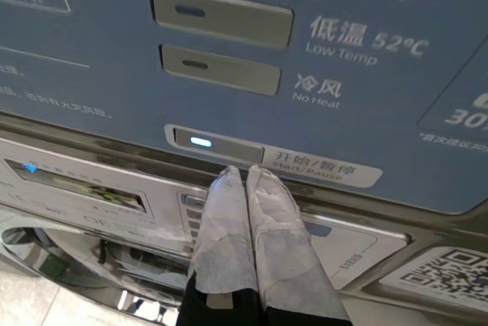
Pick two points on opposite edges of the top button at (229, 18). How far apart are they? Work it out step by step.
Actual size ≈ 2.8 cm
Opposite edges: (153, 4), (290, 30)
Size in pixels = √((290 - 153)² + (30 - 4)²) = 139 px
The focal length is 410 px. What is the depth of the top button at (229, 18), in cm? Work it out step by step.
Depth = focal length · actual size / size in pixels = 410 · 2.8 / 139 = 8.3 cm
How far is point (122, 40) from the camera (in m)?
0.09
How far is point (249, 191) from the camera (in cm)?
11.5
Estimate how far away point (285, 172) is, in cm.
12.7
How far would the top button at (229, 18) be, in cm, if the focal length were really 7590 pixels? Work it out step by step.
Depth = focal length · actual size / size in pixels = 7590 · 2.8 / 139 = 152.9 cm
